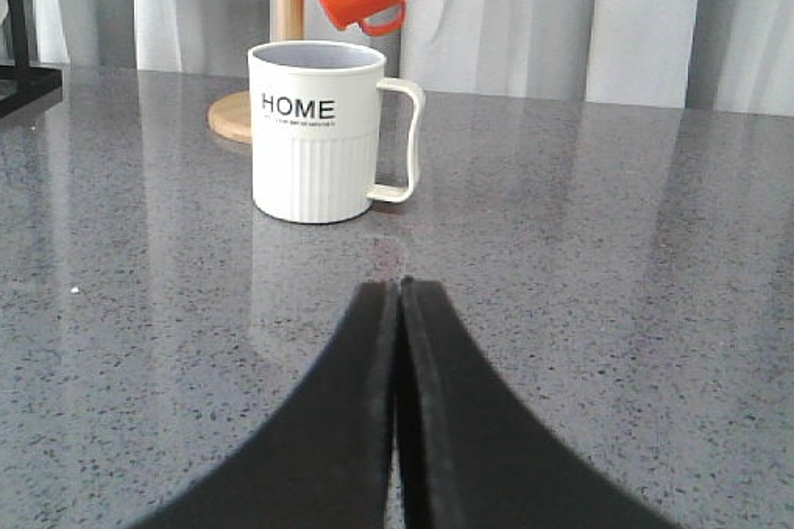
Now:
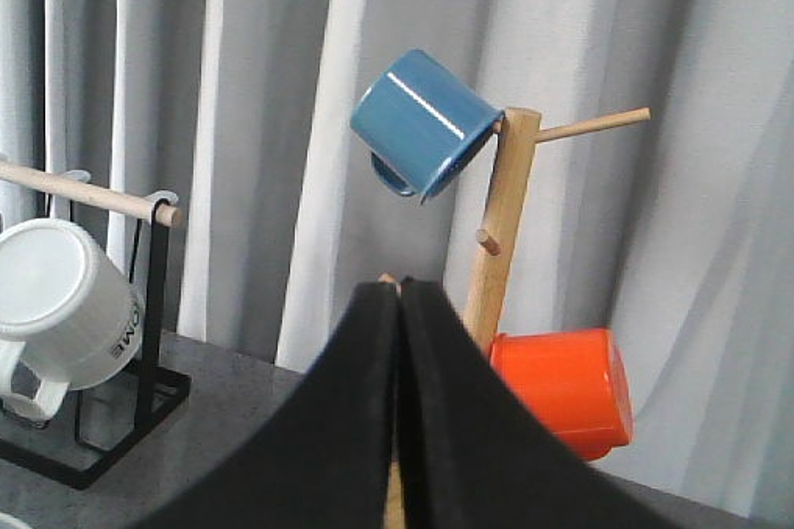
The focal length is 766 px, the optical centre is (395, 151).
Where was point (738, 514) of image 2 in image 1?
[518, 96]
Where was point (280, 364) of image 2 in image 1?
[141, 66]
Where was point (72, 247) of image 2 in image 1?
out of view
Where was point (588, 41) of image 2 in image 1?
out of view
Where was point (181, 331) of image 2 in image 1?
[44, 58]
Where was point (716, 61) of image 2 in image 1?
out of view
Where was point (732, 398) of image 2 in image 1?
[500, 3]
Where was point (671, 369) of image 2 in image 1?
out of view
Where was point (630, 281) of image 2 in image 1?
out of view
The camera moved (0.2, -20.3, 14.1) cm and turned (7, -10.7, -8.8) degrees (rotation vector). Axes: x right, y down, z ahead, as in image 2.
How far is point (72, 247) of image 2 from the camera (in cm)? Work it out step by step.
Same point in image 1: out of view, so can't triangulate
Depth ≈ 46.9 cm
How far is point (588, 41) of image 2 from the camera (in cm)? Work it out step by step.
Same point in image 1: out of view, so can't triangulate
Depth ≈ 52.3 cm
